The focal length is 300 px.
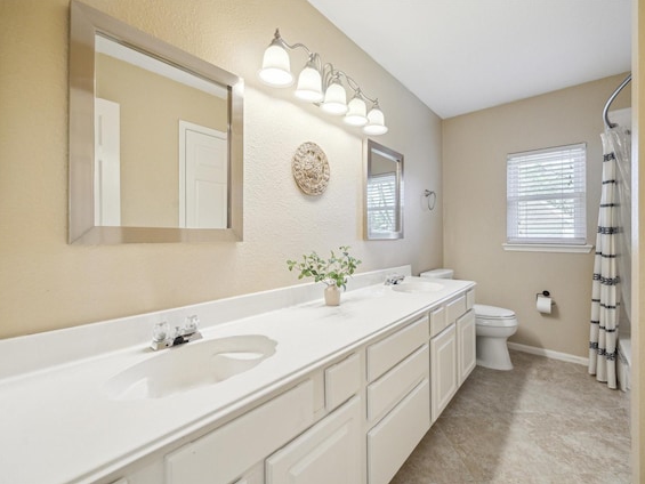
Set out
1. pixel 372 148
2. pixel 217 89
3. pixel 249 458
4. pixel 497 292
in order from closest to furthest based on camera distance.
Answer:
pixel 249 458 < pixel 217 89 < pixel 372 148 < pixel 497 292

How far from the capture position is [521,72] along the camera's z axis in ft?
8.06

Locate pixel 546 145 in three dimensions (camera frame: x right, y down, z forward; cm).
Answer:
(212, -91, 280)

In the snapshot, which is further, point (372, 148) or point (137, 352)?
point (372, 148)

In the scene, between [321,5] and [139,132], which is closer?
[139,132]

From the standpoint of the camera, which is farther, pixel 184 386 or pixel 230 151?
pixel 230 151

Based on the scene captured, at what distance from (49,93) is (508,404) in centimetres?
282

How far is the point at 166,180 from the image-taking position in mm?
1133

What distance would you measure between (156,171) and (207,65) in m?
0.50

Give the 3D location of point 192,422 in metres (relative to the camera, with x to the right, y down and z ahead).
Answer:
(-0.26, 0.36, 0.60)

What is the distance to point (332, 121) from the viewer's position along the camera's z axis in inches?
74.4

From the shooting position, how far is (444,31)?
1.98 m

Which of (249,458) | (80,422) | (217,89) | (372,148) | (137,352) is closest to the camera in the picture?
(80,422)

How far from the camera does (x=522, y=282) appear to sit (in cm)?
294

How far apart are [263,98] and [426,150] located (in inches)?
82.5

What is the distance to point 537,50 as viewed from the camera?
217 centimetres

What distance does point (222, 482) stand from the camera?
26.1 inches

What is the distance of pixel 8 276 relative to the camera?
825 millimetres

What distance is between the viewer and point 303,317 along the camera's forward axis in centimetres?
135

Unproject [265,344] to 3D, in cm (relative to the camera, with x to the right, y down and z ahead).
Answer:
(-20, 36, 108)

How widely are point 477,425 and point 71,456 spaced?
2.04 metres

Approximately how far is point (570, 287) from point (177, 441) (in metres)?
3.30

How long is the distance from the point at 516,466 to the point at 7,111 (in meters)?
2.44
